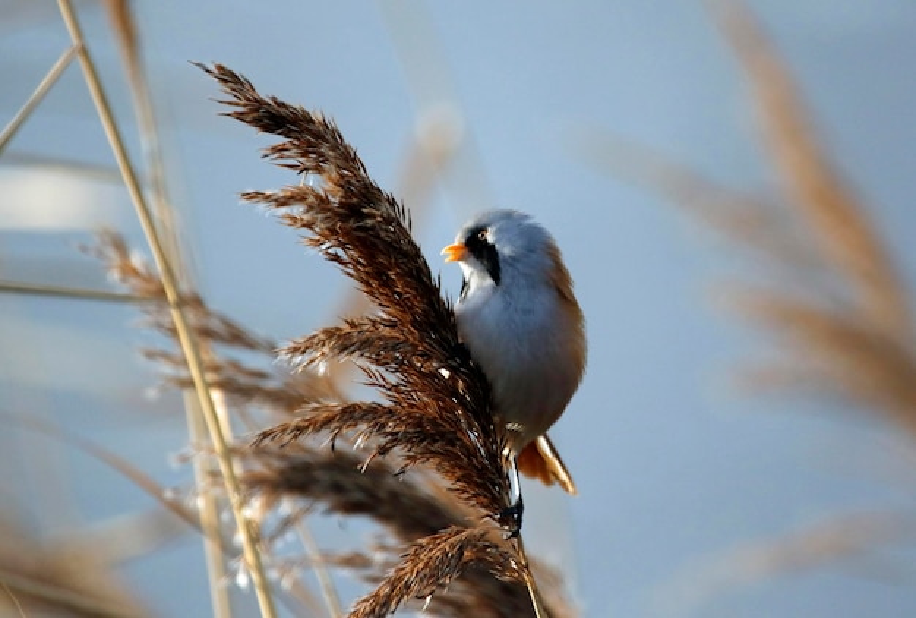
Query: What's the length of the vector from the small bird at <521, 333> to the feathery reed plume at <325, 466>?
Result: about 7.4 cm
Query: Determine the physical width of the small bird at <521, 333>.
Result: about 3.7 cm
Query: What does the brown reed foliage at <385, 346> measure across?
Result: about 5.8 cm
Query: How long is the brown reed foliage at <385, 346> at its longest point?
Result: about 14.9 cm
